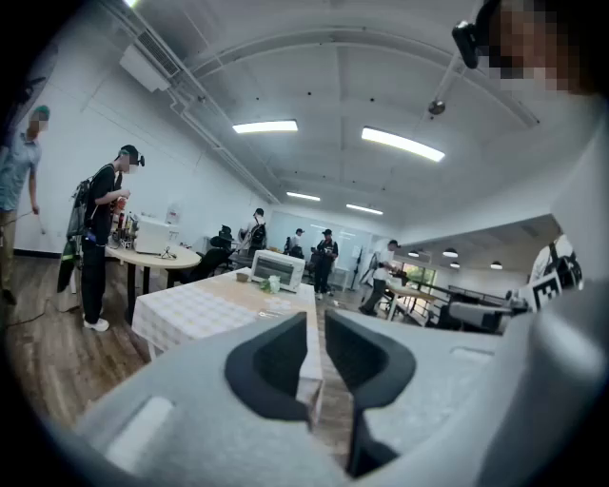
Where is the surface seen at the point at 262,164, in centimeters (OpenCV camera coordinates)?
(-164.5, -260.2, 437.2)

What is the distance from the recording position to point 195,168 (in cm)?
263.7

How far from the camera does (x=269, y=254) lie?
3.885 ft

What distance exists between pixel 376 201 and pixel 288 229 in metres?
3.68

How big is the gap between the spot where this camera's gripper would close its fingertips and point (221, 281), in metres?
1.12

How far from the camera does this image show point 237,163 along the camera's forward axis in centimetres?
322.3

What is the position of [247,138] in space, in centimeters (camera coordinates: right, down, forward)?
(-181.0, -295.4, 341.8)

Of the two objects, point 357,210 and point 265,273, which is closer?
point 265,273

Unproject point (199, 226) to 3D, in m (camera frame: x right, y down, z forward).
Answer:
(-2.876, -0.368, 3.157)

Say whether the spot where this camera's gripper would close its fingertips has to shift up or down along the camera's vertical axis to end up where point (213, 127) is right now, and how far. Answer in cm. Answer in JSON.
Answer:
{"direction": "up", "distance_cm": 261.3}

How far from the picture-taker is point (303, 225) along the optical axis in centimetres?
570.6

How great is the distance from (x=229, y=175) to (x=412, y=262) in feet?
25.73

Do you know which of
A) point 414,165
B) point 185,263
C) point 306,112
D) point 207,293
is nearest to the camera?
point 207,293

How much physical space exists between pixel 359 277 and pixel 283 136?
515.1 centimetres

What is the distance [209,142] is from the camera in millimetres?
2414

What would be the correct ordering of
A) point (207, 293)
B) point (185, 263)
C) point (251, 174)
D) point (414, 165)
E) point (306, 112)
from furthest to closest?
point (251, 174)
point (414, 165)
point (306, 112)
point (185, 263)
point (207, 293)

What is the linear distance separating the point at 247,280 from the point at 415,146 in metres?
2.60

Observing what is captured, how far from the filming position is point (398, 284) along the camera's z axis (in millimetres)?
2920

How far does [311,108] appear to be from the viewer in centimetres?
224.0

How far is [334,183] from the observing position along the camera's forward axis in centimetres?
507.3

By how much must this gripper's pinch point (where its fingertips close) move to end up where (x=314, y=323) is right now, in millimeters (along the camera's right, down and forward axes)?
(12, 417, 639)

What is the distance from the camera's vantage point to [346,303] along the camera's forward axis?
3403 mm

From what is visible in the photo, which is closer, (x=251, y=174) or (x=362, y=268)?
(x=251, y=174)

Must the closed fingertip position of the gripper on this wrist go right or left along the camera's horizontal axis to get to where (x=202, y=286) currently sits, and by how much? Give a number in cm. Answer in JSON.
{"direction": "left", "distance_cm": 69.4}

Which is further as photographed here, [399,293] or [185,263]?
[399,293]

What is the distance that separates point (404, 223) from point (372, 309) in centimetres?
387.4

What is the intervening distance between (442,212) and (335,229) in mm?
3580
